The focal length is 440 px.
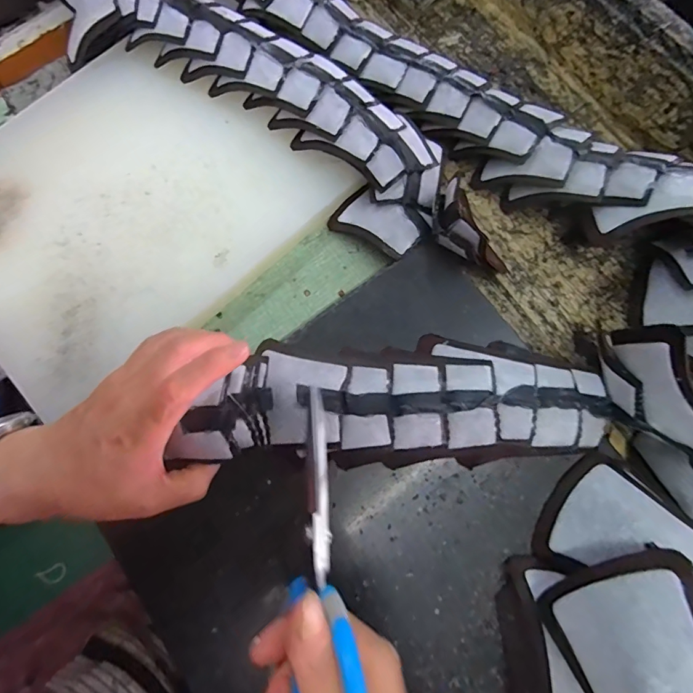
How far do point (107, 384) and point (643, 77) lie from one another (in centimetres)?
45.4

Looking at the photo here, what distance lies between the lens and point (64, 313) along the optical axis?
0.32m

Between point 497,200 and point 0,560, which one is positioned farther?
point 0,560

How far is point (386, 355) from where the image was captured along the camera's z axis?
0.31 metres

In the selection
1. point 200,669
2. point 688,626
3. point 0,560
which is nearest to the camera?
point 688,626

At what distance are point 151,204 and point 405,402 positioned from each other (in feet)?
0.84

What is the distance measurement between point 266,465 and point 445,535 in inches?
4.88

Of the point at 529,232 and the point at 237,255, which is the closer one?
the point at 237,255

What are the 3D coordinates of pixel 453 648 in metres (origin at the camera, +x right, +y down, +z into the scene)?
(0.064, 0.180, 0.290)

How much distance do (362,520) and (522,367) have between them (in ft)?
0.47

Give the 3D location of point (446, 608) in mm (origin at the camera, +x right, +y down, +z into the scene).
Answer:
(61, 159, 294)

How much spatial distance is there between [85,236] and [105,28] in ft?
0.62

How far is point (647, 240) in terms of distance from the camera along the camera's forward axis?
36.6 centimetres

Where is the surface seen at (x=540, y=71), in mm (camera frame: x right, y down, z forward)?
(181, -261, 396)

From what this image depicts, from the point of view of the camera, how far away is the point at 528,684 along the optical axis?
0.884 ft

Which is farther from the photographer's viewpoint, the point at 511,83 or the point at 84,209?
the point at 511,83

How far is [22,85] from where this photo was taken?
0.38 meters

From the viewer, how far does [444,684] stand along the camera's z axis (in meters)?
0.29

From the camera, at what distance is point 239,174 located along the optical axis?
0.35 meters

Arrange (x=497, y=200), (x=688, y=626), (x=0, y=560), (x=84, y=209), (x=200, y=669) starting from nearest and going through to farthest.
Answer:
(x=688, y=626)
(x=200, y=669)
(x=84, y=209)
(x=497, y=200)
(x=0, y=560)

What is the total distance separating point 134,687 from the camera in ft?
1.11

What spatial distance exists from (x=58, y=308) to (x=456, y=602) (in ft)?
1.13

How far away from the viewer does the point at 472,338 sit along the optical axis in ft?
1.05
